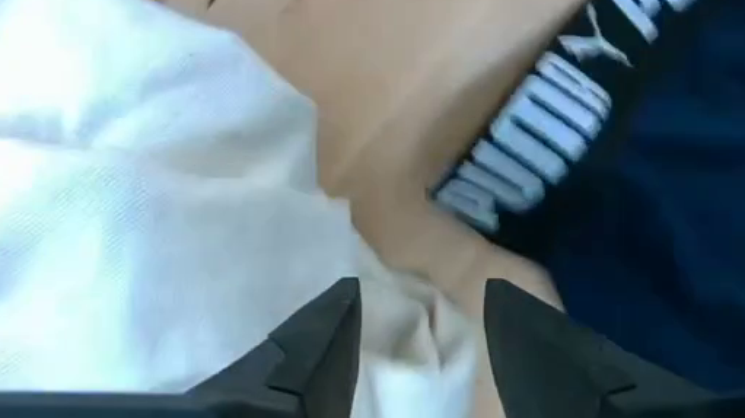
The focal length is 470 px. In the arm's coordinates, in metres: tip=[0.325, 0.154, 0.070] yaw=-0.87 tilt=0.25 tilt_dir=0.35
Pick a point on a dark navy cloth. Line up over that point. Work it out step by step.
Dark navy cloth: at (697, 262)
Going straight down, the gripper lands at: (394, 246)
Error right in the picture ≈ 0.134 m
Error up in the picture ≈ -0.011 m
Picture right, in the arm's axes = (cos(yaw), sin(yaw)) = (cos(-0.87), sin(-0.87)) = (0.645, -0.764)
Picture up, in the arm's axes = (-sin(yaw), cos(yaw)) = (0.764, 0.645)
Move = error right × picture right + error up × picture up = 0.134 × (0.645, -0.764) + (-0.011) × (0.764, 0.645) = (0.078, -0.109) m
Goal = tip + move = (0.325, 0.154) + (0.078, -0.109) = (0.403, 0.045) m
Length of the move = √(0.078² + (-0.109)²) = 0.134 m
Lined up before moving (within 0.02 m)? 0.134 ≥ 0.02, so no
